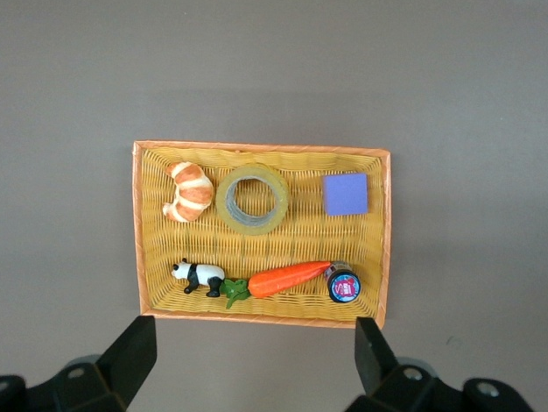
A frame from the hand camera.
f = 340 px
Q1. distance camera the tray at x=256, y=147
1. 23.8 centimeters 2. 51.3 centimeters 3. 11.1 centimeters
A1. 2.

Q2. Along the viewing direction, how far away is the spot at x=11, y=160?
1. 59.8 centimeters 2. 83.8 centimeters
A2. 1.

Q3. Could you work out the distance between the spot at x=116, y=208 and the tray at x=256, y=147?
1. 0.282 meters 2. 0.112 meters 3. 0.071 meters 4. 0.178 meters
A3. 1.

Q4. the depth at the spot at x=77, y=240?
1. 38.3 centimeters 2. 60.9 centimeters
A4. 2.

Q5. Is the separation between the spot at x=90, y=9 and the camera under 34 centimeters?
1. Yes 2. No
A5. 2.

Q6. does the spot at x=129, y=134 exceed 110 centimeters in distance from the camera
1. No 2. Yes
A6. 1.

